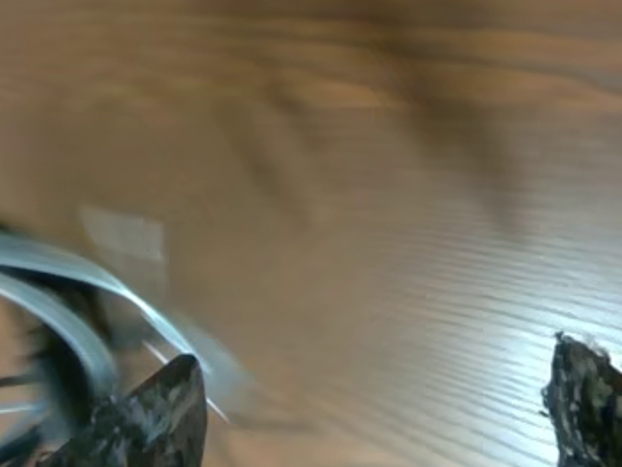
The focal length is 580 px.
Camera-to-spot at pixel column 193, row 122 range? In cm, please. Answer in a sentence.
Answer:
In camera coordinates, the spot at pixel column 193, row 122 has a depth of 36.4 centimeters.
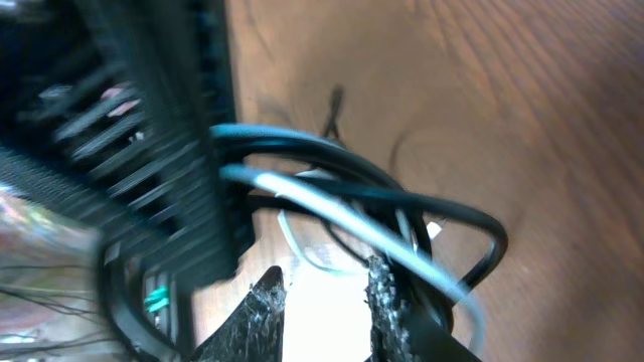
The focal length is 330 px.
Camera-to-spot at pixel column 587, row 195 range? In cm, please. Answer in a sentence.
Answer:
In camera coordinates, the spot at pixel column 587, row 195 has a depth of 23.2 centimeters.
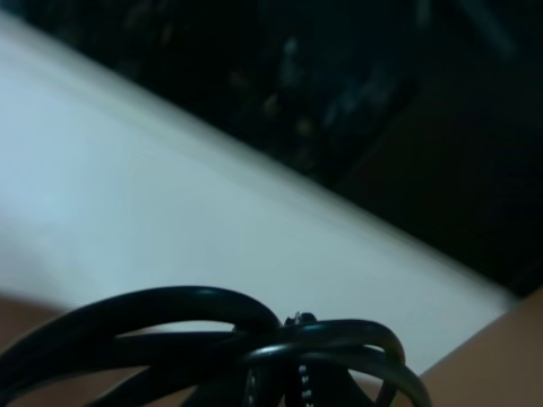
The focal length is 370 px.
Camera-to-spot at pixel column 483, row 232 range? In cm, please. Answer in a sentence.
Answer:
In camera coordinates, the spot at pixel column 483, row 232 has a depth of 84.1 centimeters.
